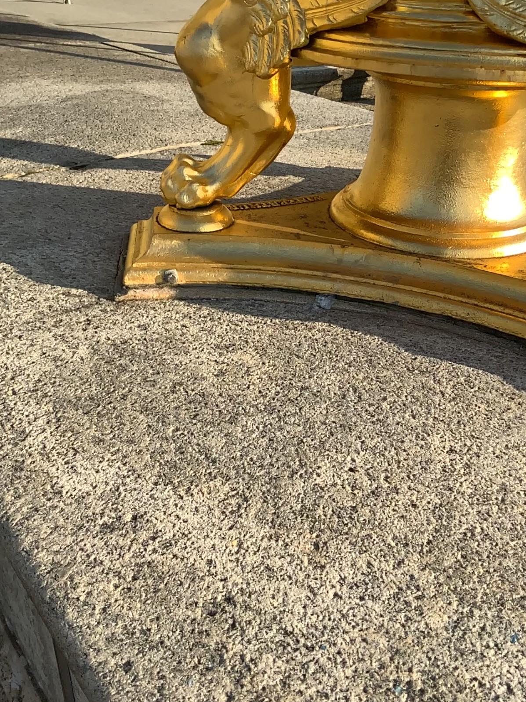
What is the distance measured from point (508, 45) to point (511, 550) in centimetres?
50

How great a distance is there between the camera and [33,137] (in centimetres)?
163

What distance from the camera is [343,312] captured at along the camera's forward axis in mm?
903

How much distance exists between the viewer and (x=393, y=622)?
507 millimetres

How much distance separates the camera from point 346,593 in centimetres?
53

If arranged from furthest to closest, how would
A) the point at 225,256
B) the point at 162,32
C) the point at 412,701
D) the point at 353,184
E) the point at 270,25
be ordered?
the point at 162,32 → the point at 353,184 → the point at 225,256 → the point at 270,25 → the point at 412,701

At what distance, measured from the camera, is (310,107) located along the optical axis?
2089 millimetres

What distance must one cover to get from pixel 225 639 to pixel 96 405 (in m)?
0.31

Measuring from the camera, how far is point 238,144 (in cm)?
95

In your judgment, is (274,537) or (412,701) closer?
(412,701)

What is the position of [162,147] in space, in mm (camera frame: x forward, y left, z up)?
(1569, 225, 455)

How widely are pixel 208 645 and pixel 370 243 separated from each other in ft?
1.94

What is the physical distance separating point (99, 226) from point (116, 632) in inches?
31.0

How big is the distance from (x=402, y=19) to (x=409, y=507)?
0.51 m

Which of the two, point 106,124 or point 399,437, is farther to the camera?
point 106,124

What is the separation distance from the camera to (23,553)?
59 centimetres

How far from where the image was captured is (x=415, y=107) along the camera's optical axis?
888mm

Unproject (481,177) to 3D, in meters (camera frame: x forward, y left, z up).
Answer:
(0.90, -0.28, 0.22)

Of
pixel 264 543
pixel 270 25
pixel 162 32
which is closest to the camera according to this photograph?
pixel 264 543

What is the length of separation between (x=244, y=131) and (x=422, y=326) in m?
0.35

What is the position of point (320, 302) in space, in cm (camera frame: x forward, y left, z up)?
(92, -8, 6)

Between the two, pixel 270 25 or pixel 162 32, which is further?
pixel 162 32

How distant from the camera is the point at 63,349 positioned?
826 millimetres
